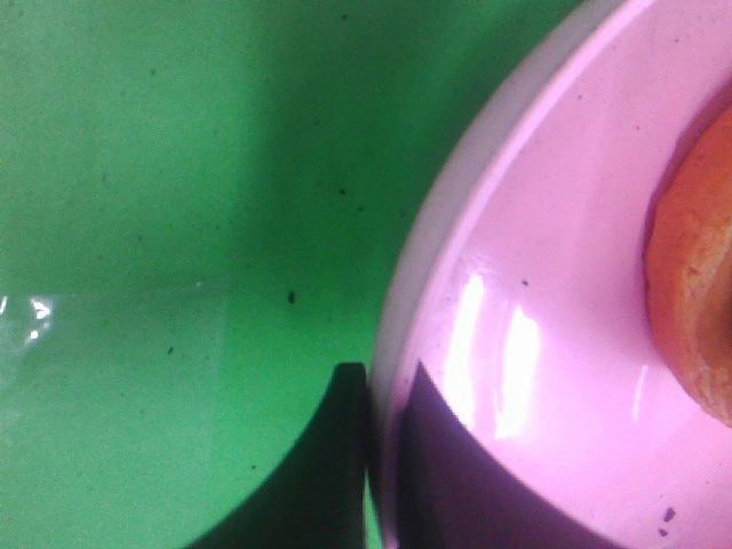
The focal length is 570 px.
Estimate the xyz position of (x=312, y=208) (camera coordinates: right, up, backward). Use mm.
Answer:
(-14, 11, -145)

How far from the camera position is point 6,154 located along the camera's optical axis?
11.8 cm

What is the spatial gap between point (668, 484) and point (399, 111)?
0.410ft

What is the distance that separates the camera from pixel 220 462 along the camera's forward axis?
16.4cm

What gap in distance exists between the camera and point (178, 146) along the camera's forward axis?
0.420 ft

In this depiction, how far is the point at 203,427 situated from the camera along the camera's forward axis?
15.7 centimetres

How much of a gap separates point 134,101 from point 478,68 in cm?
8.3

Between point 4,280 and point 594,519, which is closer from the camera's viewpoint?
point 4,280

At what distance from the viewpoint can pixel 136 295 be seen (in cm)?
13.8

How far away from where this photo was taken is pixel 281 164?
0.14 metres

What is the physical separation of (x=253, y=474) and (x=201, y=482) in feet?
0.05

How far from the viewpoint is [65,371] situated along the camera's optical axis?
0.454 feet

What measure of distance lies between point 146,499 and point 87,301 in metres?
0.06

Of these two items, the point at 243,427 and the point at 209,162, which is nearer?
the point at 209,162

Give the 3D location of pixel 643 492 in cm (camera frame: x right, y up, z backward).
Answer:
(7.5, -6.4, -15.6)

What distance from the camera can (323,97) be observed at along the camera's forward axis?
0.14 m

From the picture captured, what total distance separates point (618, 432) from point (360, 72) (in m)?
0.12

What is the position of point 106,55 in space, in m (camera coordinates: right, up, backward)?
(-0.053, 0.040, -0.118)

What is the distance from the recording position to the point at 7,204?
0.12 m

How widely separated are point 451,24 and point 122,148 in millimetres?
82

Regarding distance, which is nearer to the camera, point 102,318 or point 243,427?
point 102,318
